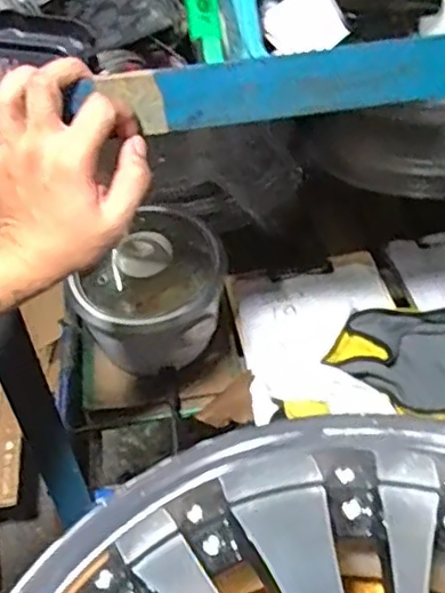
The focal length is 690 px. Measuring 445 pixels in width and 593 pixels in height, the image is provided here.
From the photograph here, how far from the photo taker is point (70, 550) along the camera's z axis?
44.4 centimetres

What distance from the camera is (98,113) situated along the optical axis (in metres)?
0.430

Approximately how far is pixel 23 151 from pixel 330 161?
0.926 meters

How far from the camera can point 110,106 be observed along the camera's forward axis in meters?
0.429

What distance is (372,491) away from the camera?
520mm

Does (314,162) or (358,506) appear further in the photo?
(314,162)

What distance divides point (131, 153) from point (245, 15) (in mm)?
144

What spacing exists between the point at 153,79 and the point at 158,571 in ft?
1.085

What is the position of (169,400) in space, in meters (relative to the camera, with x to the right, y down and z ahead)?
(-0.073, 0.139, 0.941)

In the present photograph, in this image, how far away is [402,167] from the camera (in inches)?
50.06

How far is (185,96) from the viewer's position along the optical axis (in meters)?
0.465

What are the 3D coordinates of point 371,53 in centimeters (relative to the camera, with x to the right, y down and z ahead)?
(10.0, -16.4, 45.9)

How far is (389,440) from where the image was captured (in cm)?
49.6

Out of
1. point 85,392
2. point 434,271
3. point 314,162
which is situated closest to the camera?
point 85,392

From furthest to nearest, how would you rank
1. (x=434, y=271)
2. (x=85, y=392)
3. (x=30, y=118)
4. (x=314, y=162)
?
(x=314, y=162) → (x=434, y=271) → (x=85, y=392) → (x=30, y=118)

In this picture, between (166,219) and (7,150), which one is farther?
(166,219)

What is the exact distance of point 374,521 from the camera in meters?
0.512

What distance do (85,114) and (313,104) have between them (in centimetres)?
16.2

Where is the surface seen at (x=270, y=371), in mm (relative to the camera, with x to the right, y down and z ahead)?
(65, 101, 957)

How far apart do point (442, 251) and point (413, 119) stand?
25.3 cm

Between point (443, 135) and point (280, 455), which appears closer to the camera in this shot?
point (280, 455)

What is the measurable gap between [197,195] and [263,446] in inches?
29.54

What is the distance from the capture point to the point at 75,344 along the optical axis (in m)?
1.026
